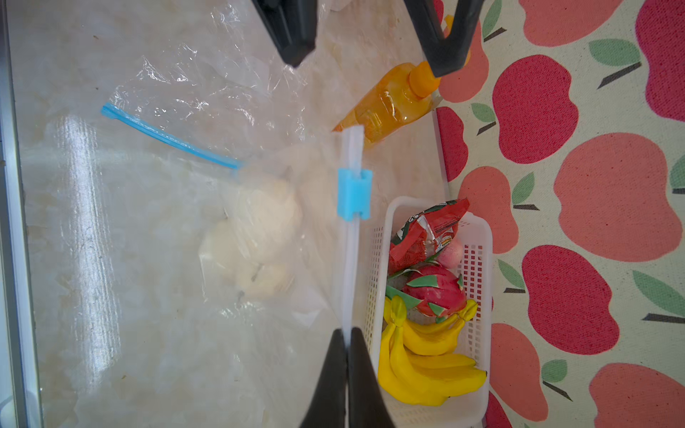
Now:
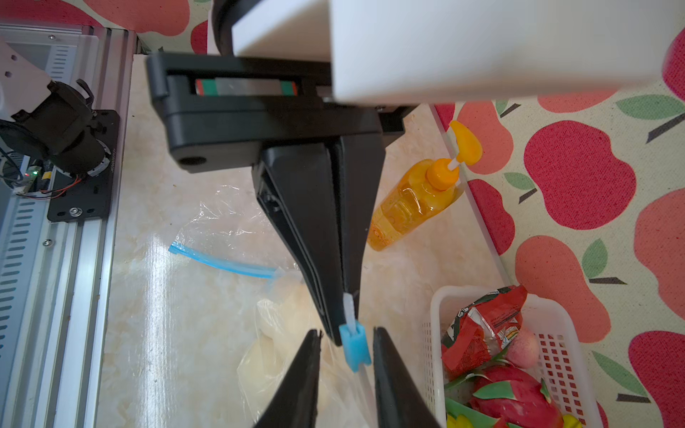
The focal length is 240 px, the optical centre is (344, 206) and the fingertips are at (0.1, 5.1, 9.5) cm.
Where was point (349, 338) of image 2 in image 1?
[351, 180]
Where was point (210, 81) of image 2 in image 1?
out of view
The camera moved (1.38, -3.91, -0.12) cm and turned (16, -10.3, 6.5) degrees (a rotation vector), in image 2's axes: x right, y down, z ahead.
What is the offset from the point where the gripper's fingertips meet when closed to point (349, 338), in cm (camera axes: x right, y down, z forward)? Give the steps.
Match in image 1: (351, 180)
Lens distortion: small, but non-square pixels can throw off triangulation
Depth by eye ≈ 9.8 cm
Right of the camera ≈ 0.2 cm
Down from the camera ≈ 5.0 cm
From the fingertips = (right, down, depth) - fingertips = (0.2, 5.0, 9.8) - (0.1, 5.1, 9.5) = (0.1, -0.1, 0.3) cm
Between the fingers? yes
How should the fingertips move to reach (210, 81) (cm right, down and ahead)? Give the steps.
Match in image 1: out of view, so can't triangulate
Depth by eye ≈ 7.5 cm
Right of the camera ≈ -4.2 cm
Down from the camera ≈ -3.7 cm
From the fingertips = (right, down, depth) - fingertips = (-4.2, -3.7, 7.5) - (0.1, 5.1, 9.5) = (-4.3, -8.8, -2.0) cm
Between the fingers? no
